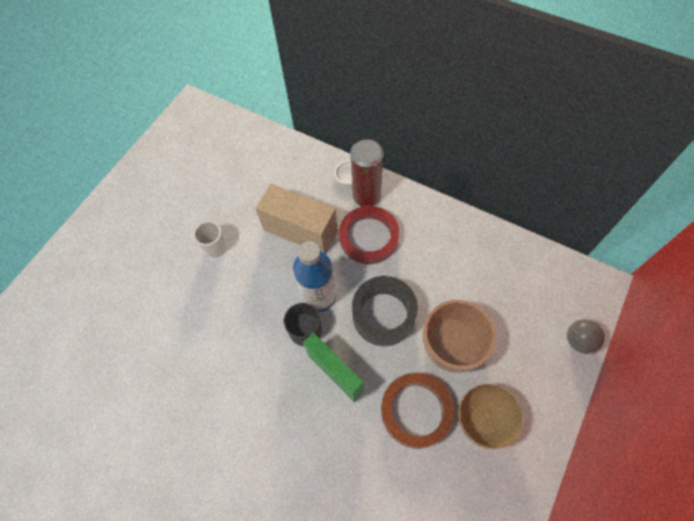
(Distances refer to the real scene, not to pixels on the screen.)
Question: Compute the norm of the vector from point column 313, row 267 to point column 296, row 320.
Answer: 15 centimeters

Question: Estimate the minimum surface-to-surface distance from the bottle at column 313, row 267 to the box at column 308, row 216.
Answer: 5 centimeters

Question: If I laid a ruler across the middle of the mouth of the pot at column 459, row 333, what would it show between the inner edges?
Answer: 10 centimeters

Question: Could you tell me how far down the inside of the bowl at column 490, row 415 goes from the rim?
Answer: 4 centimeters

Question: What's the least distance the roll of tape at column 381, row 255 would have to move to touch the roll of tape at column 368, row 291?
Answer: 4 centimeters

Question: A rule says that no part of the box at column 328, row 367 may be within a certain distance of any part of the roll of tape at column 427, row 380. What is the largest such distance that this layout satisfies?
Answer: 3 centimeters

